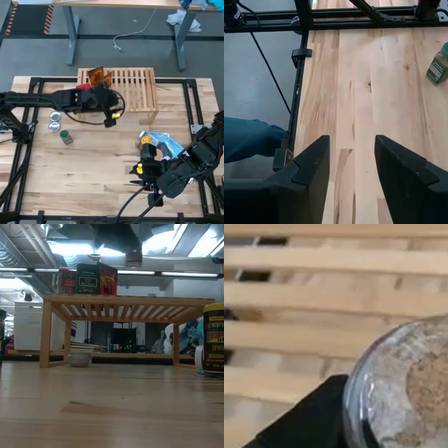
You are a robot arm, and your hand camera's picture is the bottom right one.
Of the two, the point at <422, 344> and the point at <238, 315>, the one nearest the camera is the point at <422, 344>.
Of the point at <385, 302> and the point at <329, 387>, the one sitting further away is the point at <385, 302>.
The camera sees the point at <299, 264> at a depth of 30 cm.
